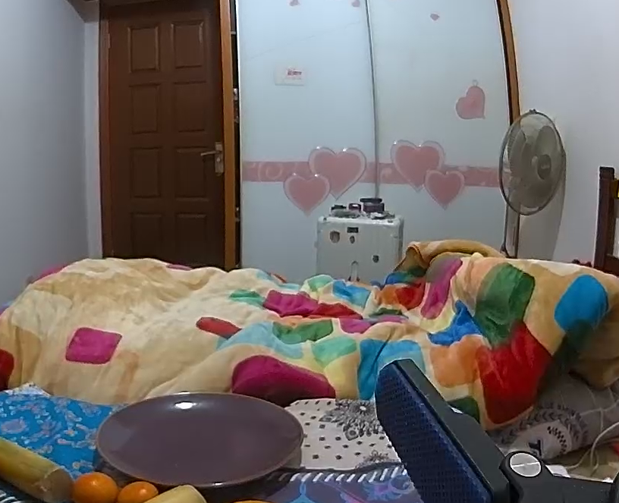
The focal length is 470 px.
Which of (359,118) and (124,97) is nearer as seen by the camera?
(359,118)

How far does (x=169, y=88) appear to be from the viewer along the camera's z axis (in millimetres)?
2734

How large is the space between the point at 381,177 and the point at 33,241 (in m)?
1.792

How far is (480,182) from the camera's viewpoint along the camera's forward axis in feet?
7.589

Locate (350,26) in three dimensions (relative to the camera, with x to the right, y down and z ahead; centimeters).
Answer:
(26.3, -110.8, 218.0)

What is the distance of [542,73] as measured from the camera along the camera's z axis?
196.3 centimetres

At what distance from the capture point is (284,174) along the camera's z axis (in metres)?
2.287

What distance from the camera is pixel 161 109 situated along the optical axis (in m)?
2.753

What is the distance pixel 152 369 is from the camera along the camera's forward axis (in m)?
0.696

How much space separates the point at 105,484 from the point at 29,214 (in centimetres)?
217.0

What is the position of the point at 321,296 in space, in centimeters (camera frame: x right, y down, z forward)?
(3.3, 11.6, 123.3)

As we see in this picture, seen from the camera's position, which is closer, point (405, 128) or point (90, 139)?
point (405, 128)

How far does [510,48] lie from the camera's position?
2203mm

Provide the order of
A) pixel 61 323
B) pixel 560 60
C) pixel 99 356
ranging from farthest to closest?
pixel 560 60 → pixel 61 323 → pixel 99 356

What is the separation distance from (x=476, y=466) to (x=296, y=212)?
88.36 inches

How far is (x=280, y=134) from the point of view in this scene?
88.85 inches

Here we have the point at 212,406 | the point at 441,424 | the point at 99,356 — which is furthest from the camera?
the point at 99,356

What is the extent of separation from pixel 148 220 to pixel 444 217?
70.85 inches

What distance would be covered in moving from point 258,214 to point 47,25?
1.598 meters

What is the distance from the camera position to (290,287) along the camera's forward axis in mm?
1315

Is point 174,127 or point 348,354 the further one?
point 174,127

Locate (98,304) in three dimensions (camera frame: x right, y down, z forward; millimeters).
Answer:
(-406, 107, 846)

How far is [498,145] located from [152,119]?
81.19 inches
